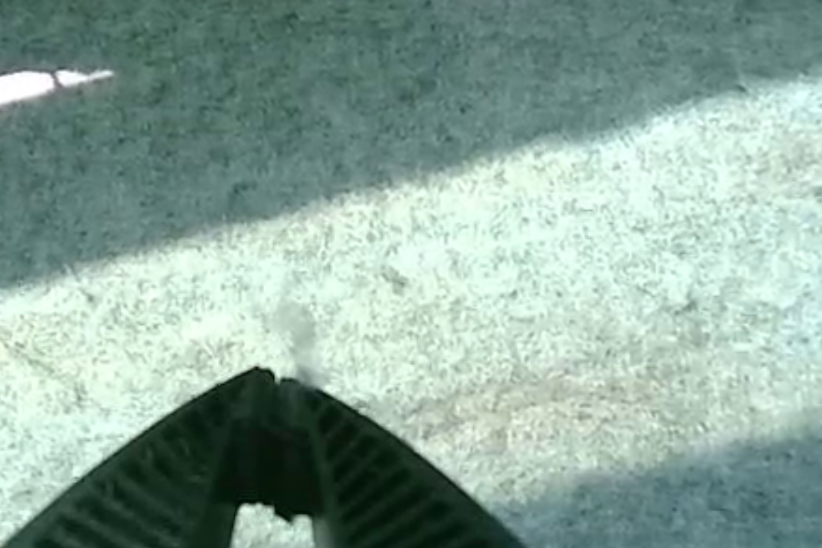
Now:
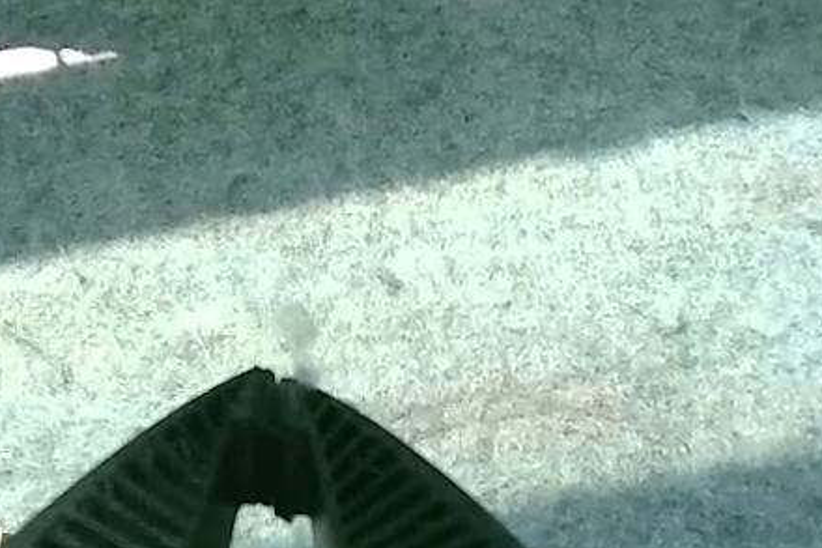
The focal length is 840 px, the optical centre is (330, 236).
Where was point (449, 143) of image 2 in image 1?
[446, 136]
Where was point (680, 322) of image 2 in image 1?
[689, 300]
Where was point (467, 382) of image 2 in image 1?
[477, 374]
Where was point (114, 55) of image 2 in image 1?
[109, 73]
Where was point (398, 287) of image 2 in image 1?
[403, 283]
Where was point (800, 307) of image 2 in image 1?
[811, 276]
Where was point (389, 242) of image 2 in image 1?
[391, 239]
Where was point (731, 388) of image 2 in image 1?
[745, 362]
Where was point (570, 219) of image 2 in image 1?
[572, 204]
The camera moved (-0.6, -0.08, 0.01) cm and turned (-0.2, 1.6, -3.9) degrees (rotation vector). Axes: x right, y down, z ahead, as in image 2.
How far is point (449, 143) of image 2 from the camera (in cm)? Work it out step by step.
Match in image 1: (446, 136)
Lens distortion: small
Corrected for the turn = (446, 136) rotated by (0.2, -1.6, 3.9) degrees = (429, 141)
Disparity in x = 429 - 449 = -20 px
Pixels from centre = 429 - 330 = 99 px
Depth = (focal length * move right - pixels from centre * move ahead) / disparity = (840 * (-0.6) - 99 * 0.01) / (-20) = (-504 - 0.99) / (-20) = -504.99 / (-20) = 25.2 cm
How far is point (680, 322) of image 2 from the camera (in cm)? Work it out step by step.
Match in image 1: (689, 300)
Lens distortion: small
Corrected for the turn = (689, 300) rotated by (0.2, -1.6, 3.9) degrees = (656, 320)
Disparity in x = 656 - 680 = -24 px
Pixels from centre = 656 - 330 = 326 px
Depth = (focal length * move right - pixels from centre * move ahead) / disparity = (840 * (-0.6) - 326 * 0.01) / (-24) = (-504 - 3.26) / (-24) = -507.26 / (-24) = 21.1 cm
